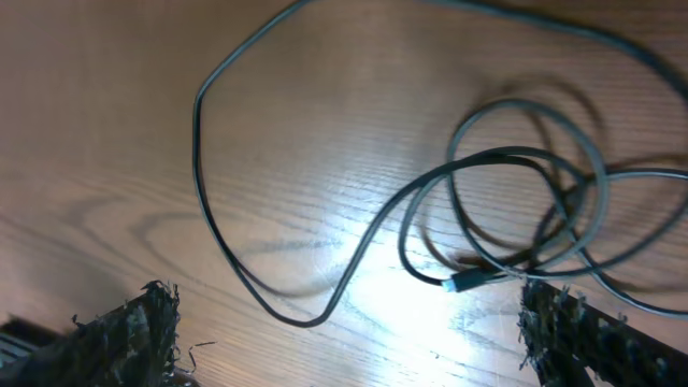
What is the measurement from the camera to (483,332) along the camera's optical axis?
0.25 meters

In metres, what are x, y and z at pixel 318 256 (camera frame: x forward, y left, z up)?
(0.279, 0.017, -0.052)

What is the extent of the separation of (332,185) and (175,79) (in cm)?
15.8

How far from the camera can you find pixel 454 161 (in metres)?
0.23

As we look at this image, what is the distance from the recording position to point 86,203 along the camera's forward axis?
355 millimetres

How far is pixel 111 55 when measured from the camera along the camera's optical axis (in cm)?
30.1

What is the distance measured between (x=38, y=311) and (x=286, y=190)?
396mm

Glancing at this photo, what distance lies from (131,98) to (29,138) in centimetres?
15.3

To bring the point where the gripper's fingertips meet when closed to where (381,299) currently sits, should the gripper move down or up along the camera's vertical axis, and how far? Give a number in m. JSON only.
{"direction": "down", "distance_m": 0.049}

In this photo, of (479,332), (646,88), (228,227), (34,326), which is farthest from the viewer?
(34,326)

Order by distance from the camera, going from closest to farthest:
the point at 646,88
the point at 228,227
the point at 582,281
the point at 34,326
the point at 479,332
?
the point at 646,88 → the point at 582,281 → the point at 479,332 → the point at 228,227 → the point at 34,326

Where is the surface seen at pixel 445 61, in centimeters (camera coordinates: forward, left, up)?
(21.7, -6.6, 8.1)

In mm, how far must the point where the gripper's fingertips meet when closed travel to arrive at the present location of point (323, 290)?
197

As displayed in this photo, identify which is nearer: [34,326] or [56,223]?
[56,223]

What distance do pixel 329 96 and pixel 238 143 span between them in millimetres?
87

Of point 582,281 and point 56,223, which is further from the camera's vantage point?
point 56,223

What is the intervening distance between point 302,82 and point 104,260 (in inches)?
11.53

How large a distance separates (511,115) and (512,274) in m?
0.10

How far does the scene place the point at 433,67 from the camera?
0.22 metres

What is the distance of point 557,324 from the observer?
8.0 centimetres

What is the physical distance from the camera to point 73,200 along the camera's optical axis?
361 mm

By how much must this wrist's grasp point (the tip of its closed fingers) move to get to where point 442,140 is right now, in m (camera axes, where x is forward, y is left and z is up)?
(0.134, -0.067, 0.069)

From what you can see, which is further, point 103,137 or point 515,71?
point 103,137

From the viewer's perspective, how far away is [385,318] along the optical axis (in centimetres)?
27.3

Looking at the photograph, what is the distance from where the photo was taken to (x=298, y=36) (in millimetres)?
244

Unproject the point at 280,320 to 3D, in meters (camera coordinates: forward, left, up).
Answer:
(0.307, 0.053, -0.114)

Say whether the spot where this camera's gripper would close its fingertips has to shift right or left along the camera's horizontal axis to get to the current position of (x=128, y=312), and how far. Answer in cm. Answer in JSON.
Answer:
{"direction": "left", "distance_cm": 4.7}
